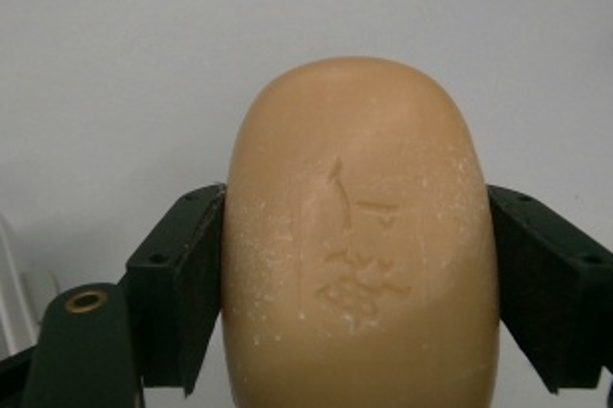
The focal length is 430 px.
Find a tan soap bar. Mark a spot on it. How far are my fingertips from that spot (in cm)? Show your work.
Where the fingertips would meet: at (343, 220), depth: about 11.4 cm
Tan soap bar: at (361, 271), depth: about 7.4 cm
Forward = object depth - fingertip depth = 7.4 - 11.4 = -4.0 cm
Right of the fingertips: about 0.0 cm
Down from the fingertips: about 0.6 cm
Distance = sqrt(forward^2 + right^2 + down^2) = sqrt((-4.0)^2 + 0.0^2 + 0.6^2) = 4.0 cm
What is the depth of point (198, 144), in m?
0.222
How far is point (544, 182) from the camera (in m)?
0.214
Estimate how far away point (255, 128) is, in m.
0.090
